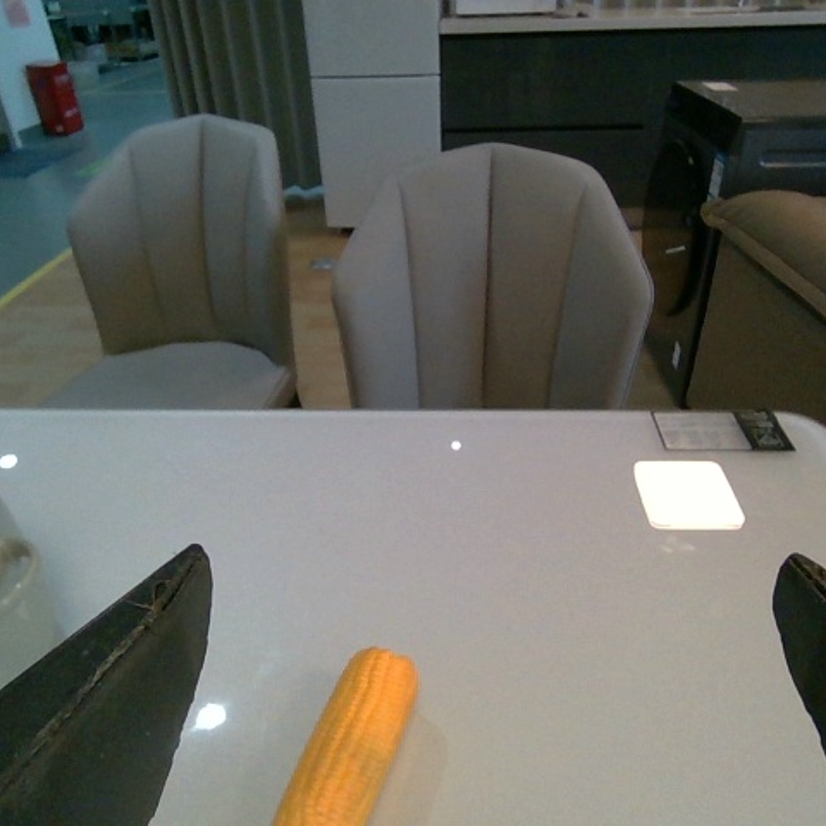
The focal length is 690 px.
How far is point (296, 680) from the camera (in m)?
0.472
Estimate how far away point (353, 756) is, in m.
0.377
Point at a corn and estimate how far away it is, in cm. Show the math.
Location: (346, 739)
Opposite edges: (314, 730), (392, 763)
Size in pixels = √((392 − 314)² + (763 − 730)²) = 85 px
True size ≈ 4.8 cm
Depth = focal length × true size ÷ size in pixels = 690 × 4.8 ÷ 85 = 39.0 cm
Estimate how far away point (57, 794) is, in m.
0.066
